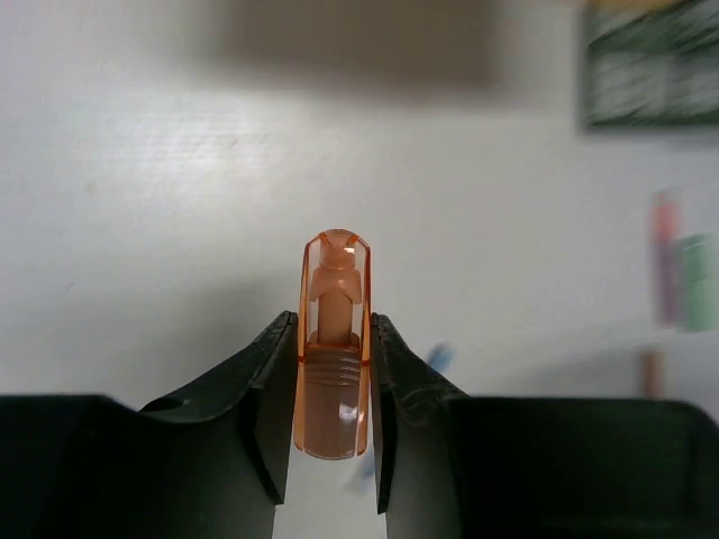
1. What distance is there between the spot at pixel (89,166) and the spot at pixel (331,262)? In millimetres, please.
169 mm
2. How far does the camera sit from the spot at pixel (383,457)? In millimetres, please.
90 mm
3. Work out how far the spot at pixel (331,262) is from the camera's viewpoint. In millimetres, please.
136 mm
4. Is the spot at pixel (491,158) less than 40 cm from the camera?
yep
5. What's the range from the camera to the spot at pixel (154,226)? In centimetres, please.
24.3 cm
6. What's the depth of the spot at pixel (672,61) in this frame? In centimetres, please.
34.7 cm
